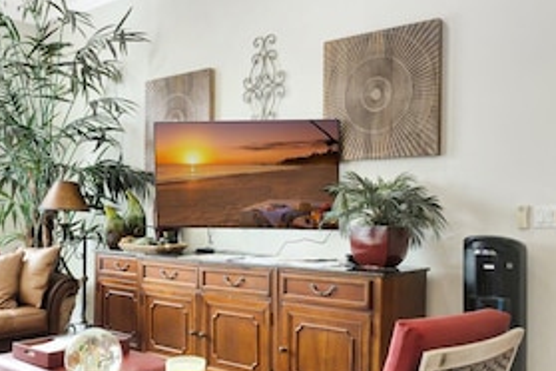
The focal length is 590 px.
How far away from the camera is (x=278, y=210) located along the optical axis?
4.04m

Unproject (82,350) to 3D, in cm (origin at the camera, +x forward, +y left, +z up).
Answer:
(169, 58, -49)

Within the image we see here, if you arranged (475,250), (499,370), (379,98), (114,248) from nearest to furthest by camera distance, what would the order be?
(499,370) < (475,250) < (379,98) < (114,248)

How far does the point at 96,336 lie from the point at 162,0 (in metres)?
4.06

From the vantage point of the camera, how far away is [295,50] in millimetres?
4238

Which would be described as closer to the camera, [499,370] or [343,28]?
[499,370]

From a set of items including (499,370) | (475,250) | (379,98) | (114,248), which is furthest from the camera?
(114,248)

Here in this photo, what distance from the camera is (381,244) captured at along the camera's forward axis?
10.5 ft

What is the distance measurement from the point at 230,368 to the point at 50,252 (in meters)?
1.71

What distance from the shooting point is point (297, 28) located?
4235mm

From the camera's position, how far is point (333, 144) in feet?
12.9

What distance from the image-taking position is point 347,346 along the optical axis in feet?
10.4

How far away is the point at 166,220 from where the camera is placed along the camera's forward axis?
14.7ft

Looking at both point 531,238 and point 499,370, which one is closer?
point 499,370

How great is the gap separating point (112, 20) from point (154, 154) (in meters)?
1.69

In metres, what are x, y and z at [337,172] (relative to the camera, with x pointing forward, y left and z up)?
(3.94, -0.39, 0.08)

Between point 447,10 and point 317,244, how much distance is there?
1676 mm

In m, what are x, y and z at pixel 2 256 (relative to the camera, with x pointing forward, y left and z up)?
(4.28, 2.06, -0.53)

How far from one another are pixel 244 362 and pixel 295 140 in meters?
1.50

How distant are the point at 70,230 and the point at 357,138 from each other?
2846 millimetres

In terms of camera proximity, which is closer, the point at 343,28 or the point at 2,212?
the point at 343,28

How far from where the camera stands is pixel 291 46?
4258 millimetres

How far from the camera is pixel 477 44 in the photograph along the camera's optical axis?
347 cm
